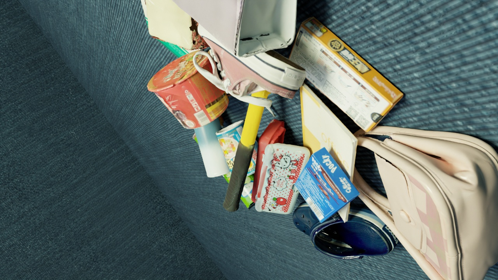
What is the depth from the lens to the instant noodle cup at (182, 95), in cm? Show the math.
Edges: (172, 61), (206, 124)
Physical span across the view ≈ 14.1 cm
Span in pixels = √((206 − 172)² + (124 − 61)²) = 72 px
Focal length ≈ 360 px
Depth = focal length × physical span / span in pixels = 360 × 14.1 / 72 = 70.5 cm
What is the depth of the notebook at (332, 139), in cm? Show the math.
Edges: (304, 84), (345, 221)
Physical span across the view ≈ 23.2 cm
Span in pixels = √((345 − 304)² + (221 − 84)²) = 143 px
Depth = focal length × physical span / span in pixels = 360 × 23.2 / 143 = 58.4 cm
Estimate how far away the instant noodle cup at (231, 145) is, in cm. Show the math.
Edges: (231, 124), (250, 175)
Physical span across the view ≈ 12.2 cm
Span in pixels = √((250 − 231)² + (175 − 124)²) = 54 px
Depth = focal length × physical span / span in pixels = 360 × 12.2 / 54 = 81.3 cm
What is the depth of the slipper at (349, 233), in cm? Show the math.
Edges: (296, 226), (396, 237)
Physical span across the view ≈ 19.0 cm
Span in pixels = √((396 − 296)² + (237 − 226)²) = 101 px
Depth = focal length × physical span / span in pixels = 360 × 19.0 / 101 = 67.7 cm
